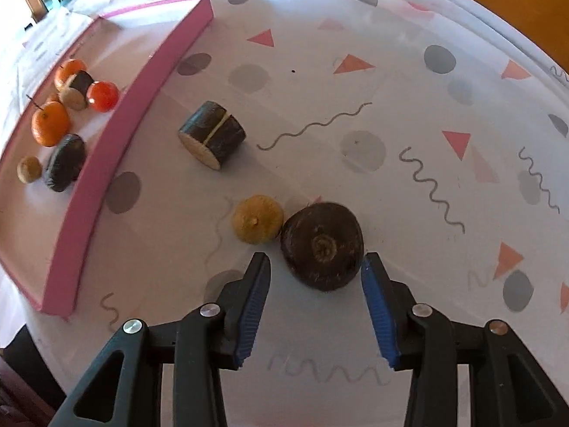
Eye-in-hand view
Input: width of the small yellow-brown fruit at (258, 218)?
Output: 1.0 in
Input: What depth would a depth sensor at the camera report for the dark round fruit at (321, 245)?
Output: 5.0 in
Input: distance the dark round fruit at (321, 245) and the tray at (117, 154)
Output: 6.0 in
